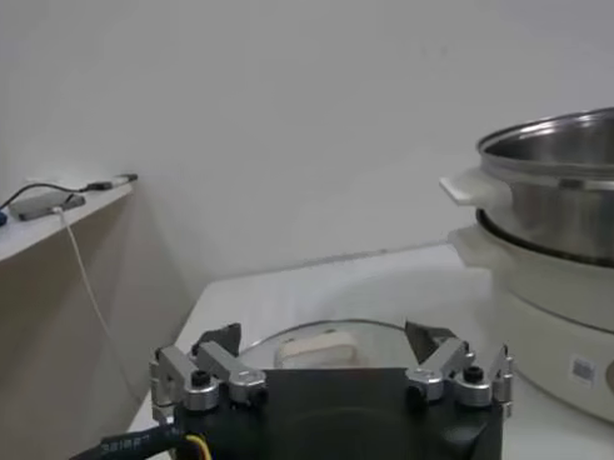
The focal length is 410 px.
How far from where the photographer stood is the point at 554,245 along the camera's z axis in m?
0.316

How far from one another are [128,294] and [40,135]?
329 millimetres

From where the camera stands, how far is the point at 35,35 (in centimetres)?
66.8

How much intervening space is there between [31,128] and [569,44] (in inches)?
35.56

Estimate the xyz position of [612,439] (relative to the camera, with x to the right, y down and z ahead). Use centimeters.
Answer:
(24.4, 16.7, 32.5)

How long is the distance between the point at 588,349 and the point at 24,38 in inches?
34.45

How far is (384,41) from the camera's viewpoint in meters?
0.650

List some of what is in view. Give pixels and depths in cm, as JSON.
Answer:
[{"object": "steamer", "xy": [600, 188], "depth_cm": 27.3}]

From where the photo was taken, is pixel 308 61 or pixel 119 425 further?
pixel 119 425

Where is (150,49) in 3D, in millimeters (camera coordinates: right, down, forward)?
(-256, -295, 668)

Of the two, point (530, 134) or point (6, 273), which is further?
point (6, 273)

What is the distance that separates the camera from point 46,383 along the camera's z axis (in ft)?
2.867

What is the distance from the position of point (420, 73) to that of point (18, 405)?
107.3 cm

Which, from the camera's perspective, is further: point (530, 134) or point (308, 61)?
point (308, 61)

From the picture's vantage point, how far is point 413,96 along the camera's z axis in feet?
2.211

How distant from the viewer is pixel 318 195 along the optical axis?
732 mm

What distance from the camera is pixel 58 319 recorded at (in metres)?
0.825

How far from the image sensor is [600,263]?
29.0 centimetres
